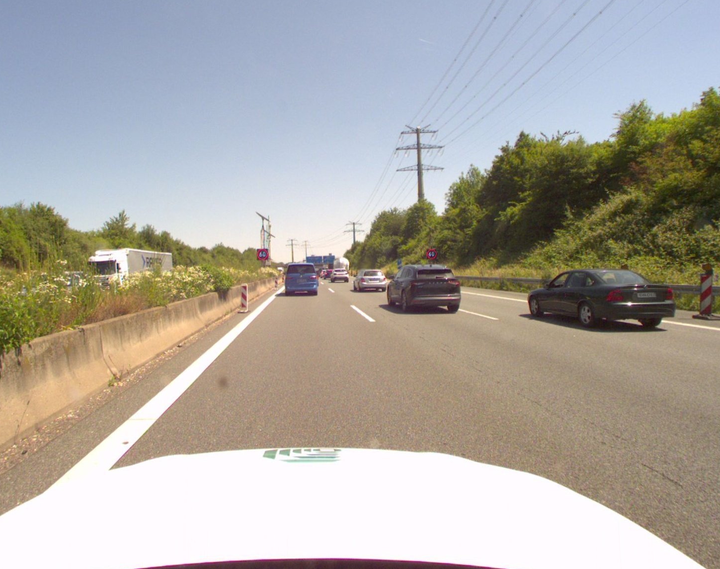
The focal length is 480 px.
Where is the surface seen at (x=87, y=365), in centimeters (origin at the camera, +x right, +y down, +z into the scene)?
(-348, 101, 573)

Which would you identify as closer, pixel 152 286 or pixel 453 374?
pixel 453 374

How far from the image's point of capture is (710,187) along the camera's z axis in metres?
25.2

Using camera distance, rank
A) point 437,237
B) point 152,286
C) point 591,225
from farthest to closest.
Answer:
point 437,237
point 591,225
point 152,286

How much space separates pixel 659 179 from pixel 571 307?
750 inches

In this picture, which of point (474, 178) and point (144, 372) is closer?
point (144, 372)

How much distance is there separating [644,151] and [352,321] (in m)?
30.8

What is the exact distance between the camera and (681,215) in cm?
2512

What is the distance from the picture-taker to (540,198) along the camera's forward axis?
40.4m

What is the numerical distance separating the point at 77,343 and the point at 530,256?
37.6 meters

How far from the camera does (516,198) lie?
48510 millimetres

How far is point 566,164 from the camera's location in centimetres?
3896

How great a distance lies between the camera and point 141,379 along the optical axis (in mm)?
6451

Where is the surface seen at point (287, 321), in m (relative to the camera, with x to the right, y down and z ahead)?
(-2.20, 1.06, 13.93)

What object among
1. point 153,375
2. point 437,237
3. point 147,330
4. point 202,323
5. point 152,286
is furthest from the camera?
point 437,237

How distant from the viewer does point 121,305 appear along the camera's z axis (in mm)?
7819

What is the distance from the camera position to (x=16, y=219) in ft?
148

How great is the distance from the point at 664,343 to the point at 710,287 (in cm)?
876

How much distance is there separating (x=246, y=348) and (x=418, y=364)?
342 cm

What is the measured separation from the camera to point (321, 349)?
30.0 feet

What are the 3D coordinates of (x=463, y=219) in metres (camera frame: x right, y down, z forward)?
(11.44, -7.44, 57.70)

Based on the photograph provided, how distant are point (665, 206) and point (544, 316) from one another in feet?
52.9

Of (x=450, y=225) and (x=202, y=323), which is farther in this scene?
(x=450, y=225)
